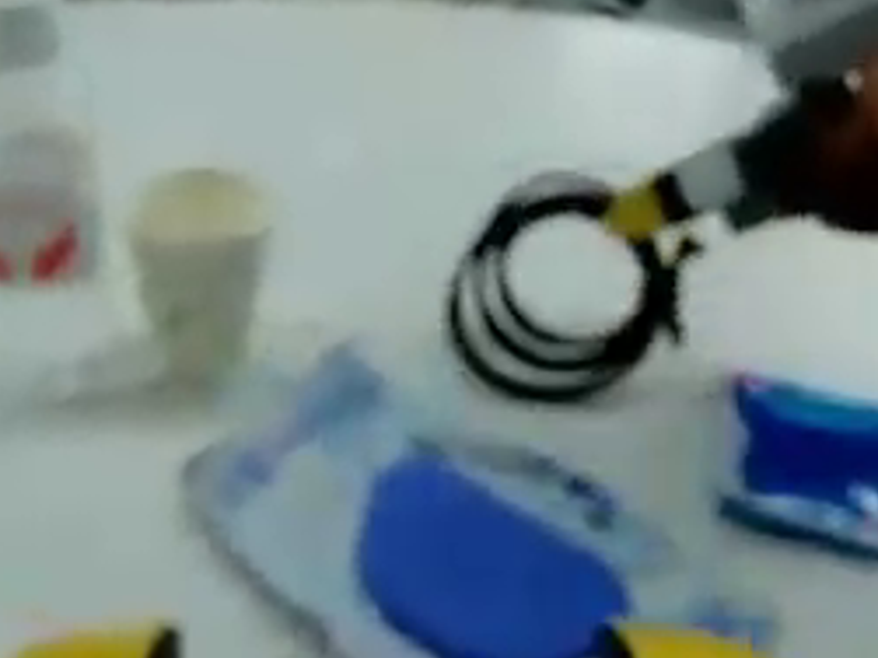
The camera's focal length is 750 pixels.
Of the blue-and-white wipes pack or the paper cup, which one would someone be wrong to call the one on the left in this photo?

The blue-and-white wipes pack

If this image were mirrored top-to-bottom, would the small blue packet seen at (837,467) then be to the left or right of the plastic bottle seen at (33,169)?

Right

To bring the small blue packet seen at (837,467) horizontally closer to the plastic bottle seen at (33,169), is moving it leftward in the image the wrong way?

No

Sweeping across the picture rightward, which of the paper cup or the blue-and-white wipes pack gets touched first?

The paper cup

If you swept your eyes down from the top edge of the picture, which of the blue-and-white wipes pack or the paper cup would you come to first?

The paper cup

